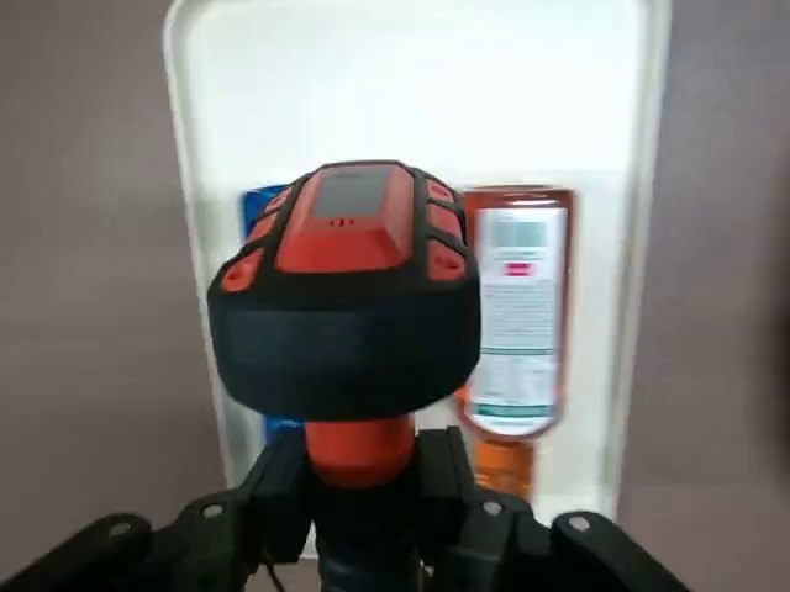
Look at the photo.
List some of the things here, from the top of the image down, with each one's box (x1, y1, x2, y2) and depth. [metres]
white tray: [164, 0, 669, 520]; 0.275 m
orange liquid bottle: [455, 185, 575, 498]; 0.222 m

